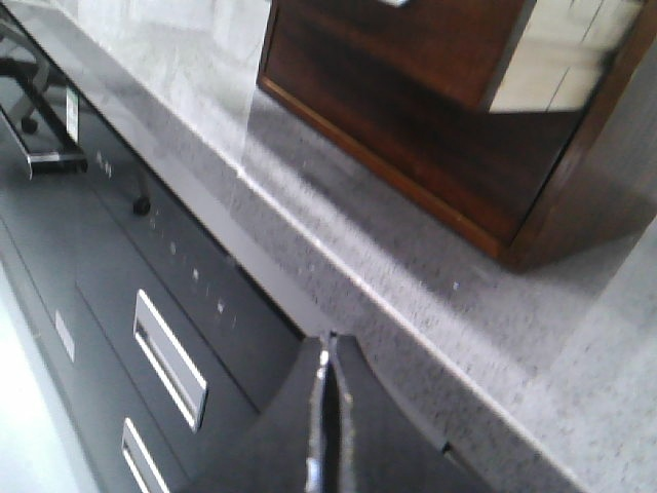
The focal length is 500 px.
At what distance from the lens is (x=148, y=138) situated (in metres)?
0.468

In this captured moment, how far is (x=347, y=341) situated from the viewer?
107 millimetres

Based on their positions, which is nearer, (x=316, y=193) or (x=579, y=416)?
(x=579, y=416)

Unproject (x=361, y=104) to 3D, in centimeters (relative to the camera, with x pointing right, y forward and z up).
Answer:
(2.5, 42.8, 11.2)

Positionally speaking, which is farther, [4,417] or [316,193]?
[4,417]

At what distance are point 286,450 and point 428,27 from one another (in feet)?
0.760

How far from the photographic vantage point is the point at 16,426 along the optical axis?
1067 mm

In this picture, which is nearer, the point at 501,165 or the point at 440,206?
the point at 501,165

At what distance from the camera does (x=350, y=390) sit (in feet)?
0.285

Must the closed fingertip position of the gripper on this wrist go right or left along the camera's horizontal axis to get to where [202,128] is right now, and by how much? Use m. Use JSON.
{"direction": "left", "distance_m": 0.106}

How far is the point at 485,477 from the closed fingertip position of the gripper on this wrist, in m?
0.166

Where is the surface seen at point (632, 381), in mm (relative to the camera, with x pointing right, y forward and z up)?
(166, 281, -81)

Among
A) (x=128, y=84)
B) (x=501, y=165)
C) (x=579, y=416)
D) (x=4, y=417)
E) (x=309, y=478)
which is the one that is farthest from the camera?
(x=4, y=417)

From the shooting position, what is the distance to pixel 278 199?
13.62 inches

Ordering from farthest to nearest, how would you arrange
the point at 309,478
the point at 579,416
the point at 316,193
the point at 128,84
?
1. the point at 128,84
2. the point at 316,193
3. the point at 579,416
4. the point at 309,478

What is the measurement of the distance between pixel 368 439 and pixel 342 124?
0.399 m

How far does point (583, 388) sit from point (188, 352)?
1.208 feet

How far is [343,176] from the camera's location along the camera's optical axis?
40.3 centimetres

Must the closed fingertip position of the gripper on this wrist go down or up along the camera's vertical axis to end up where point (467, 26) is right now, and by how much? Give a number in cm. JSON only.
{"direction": "up", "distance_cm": 12.9}

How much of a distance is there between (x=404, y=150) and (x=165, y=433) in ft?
1.445

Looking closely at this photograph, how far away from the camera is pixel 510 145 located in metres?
0.328

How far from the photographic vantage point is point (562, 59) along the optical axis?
0.253 m

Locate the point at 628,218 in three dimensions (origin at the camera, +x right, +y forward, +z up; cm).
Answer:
(25.0, 42.9, 1.5)

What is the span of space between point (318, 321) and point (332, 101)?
0.733 ft

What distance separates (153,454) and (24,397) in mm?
669

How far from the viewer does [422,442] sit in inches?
2.85

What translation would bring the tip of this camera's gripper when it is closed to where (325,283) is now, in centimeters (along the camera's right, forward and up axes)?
(-0.5, 19.1, 0.2)
